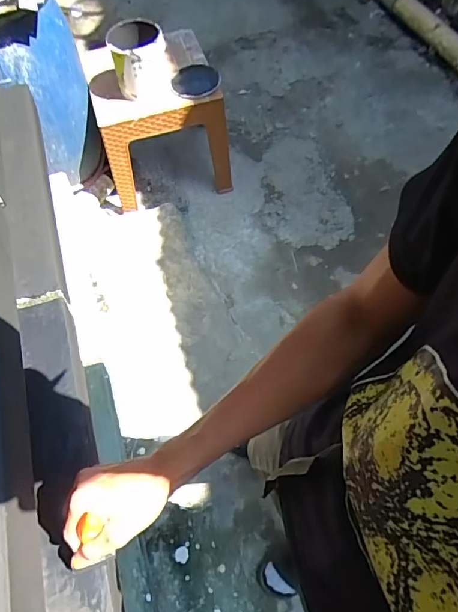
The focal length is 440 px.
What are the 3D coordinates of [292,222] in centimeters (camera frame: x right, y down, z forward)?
(27.5, -36.2, 191.9)

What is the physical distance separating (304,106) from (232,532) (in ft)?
7.008

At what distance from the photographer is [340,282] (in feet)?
5.718

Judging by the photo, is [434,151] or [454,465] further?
[434,151]

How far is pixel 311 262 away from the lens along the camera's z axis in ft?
5.972

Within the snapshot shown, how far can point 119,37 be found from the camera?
1.427 meters

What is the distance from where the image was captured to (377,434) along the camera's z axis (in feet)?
0.967

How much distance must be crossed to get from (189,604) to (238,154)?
6.014 ft

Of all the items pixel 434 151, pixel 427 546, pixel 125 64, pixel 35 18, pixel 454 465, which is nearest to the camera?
pixel 454 465

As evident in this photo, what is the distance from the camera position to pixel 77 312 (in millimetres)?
1467

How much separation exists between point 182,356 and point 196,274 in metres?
0.347

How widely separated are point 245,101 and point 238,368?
152.4 centimetres

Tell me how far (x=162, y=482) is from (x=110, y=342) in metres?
1.137

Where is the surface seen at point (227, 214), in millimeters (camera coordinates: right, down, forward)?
(-7, -395, 1903)

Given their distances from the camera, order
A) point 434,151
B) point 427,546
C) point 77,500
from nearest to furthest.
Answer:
point 427,546, point 77,500, point 434,151

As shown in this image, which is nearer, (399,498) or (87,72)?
(399,498)

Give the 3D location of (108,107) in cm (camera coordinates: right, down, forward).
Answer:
(-41.8, -68.4, 150.6)

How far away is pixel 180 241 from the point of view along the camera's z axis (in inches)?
70.13

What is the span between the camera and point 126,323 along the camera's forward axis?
5.142ft

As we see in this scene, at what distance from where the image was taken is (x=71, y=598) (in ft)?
1.770

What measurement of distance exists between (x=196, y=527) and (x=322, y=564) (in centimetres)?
99.2

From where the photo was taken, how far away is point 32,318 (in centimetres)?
71.4
